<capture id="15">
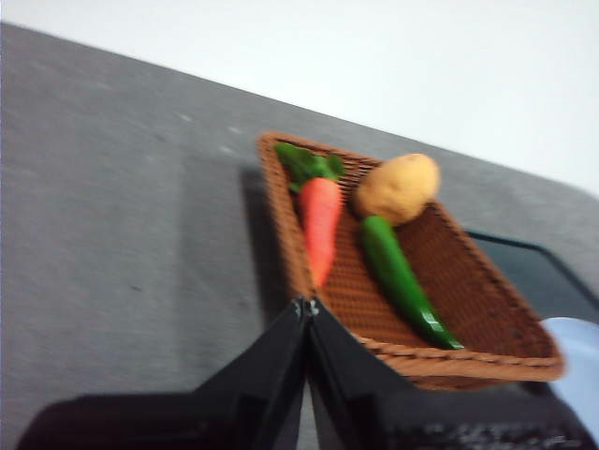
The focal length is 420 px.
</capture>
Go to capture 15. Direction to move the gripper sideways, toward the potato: right.
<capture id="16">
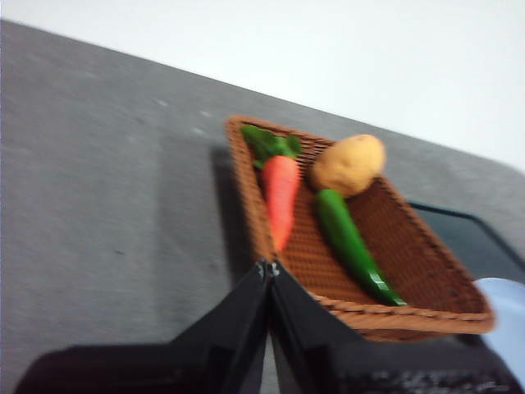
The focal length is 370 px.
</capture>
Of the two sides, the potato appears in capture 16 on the right.
